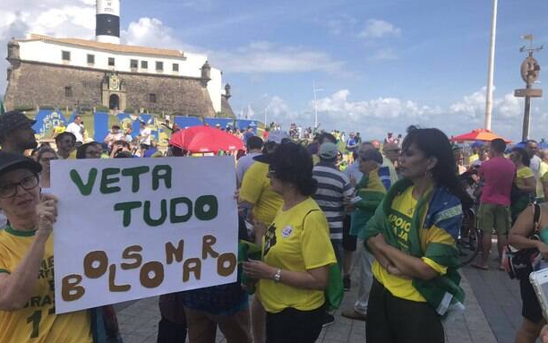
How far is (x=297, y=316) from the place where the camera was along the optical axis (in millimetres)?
2356

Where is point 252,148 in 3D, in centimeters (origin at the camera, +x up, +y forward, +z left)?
(37, 652, 34)

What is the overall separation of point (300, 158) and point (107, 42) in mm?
70778

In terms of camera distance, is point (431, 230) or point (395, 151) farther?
point (395, 151)

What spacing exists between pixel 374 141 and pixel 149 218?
20.4ft

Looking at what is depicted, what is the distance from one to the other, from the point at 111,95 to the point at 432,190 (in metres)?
63.0

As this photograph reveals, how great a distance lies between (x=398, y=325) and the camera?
7.67ft

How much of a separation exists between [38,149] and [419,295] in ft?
14.8

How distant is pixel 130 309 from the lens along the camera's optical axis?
4712 mm

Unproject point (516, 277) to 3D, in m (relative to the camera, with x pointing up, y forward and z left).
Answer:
(-0.80, 3.09, -1.84)

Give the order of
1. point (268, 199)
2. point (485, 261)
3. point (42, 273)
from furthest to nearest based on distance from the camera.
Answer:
point (485, 261), point (268, 199), point (42, 273)

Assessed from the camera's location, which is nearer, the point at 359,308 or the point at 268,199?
the point at 268,199

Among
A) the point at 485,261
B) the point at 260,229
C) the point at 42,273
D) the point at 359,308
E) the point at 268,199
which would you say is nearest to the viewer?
the point at 42,273

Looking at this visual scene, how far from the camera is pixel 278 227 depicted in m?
2.45

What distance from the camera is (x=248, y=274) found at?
2395 mm

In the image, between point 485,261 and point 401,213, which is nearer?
point 401,213

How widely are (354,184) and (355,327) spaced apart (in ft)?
6.52

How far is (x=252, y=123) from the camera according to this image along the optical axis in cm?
4181

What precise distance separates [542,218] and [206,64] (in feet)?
217

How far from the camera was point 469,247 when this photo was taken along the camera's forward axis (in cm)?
803

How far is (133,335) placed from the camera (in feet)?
13.3

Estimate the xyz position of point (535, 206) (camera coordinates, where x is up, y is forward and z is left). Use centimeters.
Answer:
(-26, 299, -192)

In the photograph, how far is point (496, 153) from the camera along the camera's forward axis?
6392 millimetres
